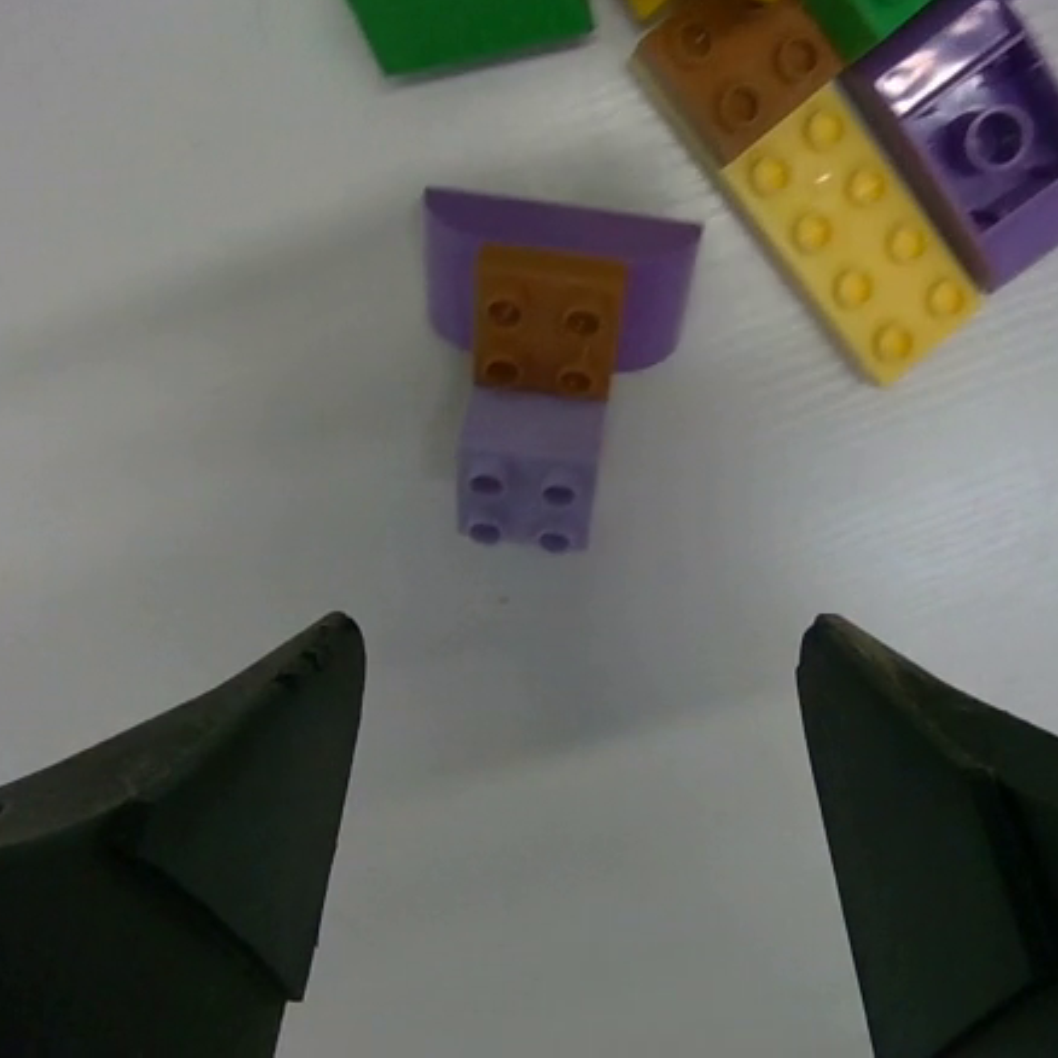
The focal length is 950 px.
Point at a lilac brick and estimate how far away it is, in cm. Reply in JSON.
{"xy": [969, 105], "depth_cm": 19.7}
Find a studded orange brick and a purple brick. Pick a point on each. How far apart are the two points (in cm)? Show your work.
Studded orange brick: at (549, 307), depth: about 19.7 cm
Purple brick: at (527, 455), depth: about 20.0 cm
Gap in the image plane: about 3.1 cm
Depth gap = 20.0 - 19.7 = 0.3 cm
Distance = sqrt(gap in the image plane^2 + depth gap^2) = sqrt(3.1^2 + 0.3^2) = 3.1 cm
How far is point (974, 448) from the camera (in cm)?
23.8
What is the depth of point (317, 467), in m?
0.243
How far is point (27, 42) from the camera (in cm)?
21.7
